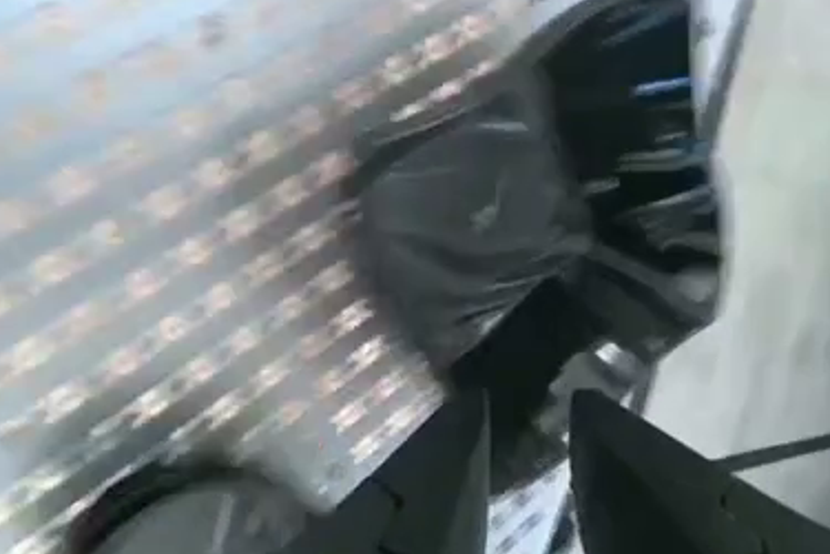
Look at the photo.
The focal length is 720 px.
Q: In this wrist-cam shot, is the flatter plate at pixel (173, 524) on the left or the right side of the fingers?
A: Left
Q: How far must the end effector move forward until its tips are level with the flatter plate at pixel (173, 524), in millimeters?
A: 141 millimeters
